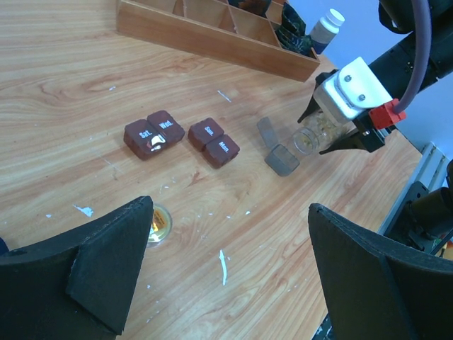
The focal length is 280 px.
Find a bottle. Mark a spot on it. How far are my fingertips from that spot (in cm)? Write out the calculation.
Where the fingertips would meet: pixel (229, 207), depth ≈ 14.9 cm
Bottle: pixel (324, 31), depth ≈ 58.5 cm
Ahead = object depth - fingertip depth = 58.5 - 14.9 = 43.6 cm
Right of the fingertips ≈ 20.1 cm
Down from the fingertips ≈ -31.9 cm
Straight-line distance = √(ahead² + right² + down²) = √(43.6² + 20.1² + (-31.9)²) = 57.6 cm
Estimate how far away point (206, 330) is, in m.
0.23
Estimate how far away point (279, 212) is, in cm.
34.0
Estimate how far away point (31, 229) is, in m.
0.22
